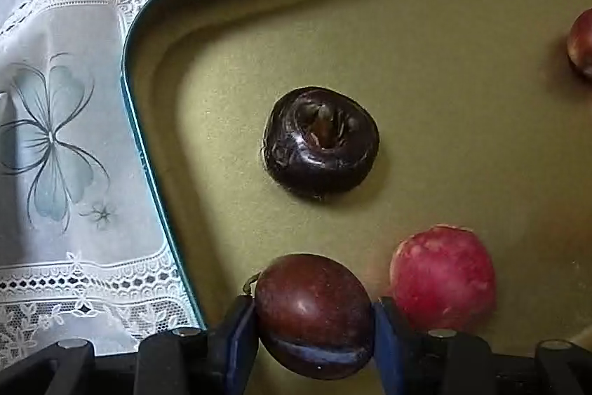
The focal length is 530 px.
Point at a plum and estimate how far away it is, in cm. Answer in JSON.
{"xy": [311, 304], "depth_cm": 13.2}
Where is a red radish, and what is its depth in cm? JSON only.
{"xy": [444, 278], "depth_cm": 18.4}
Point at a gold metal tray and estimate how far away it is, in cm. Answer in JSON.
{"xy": [440, 22], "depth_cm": 24.1}
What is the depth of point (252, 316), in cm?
13.5
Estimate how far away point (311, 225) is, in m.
0.210
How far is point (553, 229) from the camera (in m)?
0.228
